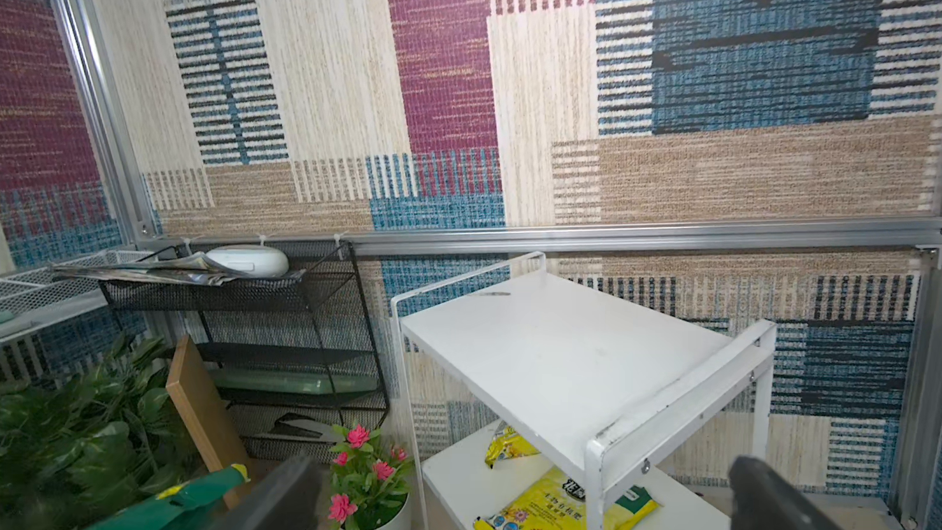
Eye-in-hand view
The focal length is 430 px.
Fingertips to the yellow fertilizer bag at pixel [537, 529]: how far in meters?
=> 0.367
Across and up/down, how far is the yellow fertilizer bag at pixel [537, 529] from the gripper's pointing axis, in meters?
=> right: 0.010, down: 0.317
